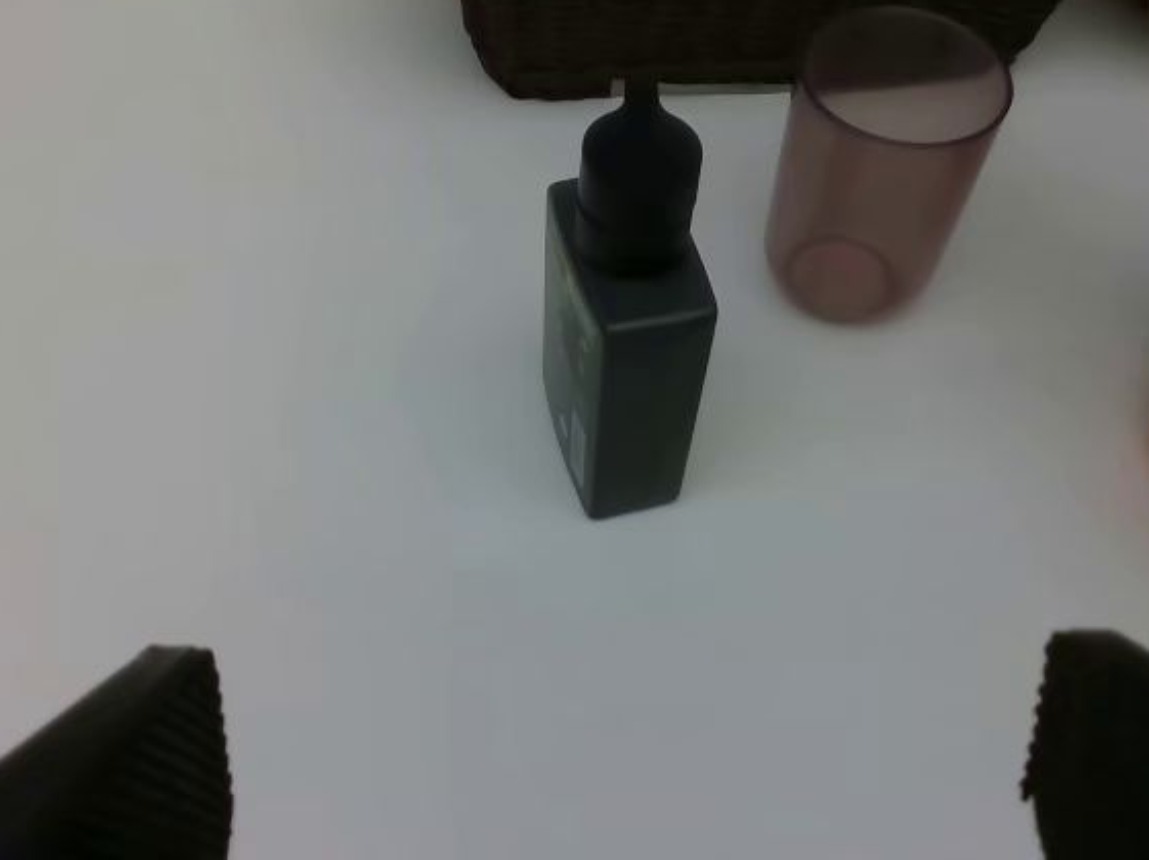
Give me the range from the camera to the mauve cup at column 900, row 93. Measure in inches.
I'd say 16.3 inches.
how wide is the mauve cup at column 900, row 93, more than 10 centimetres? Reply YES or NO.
NO.
